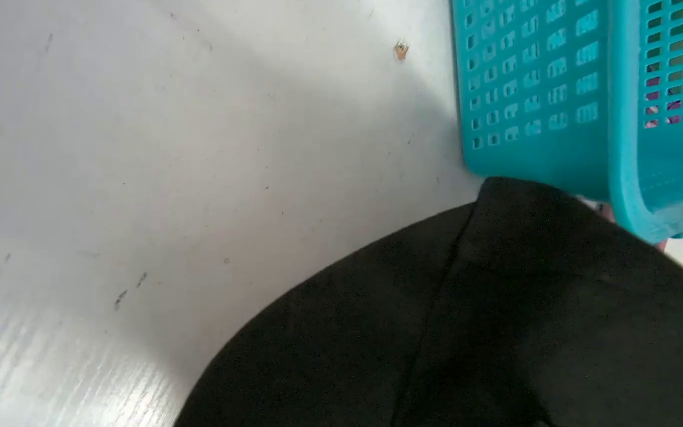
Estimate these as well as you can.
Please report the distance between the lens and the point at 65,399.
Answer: 5.1 inches from the camera.
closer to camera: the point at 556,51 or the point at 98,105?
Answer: the point at 98,105
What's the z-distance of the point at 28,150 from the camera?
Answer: Roughly 5.0 inches from the viewpoint.
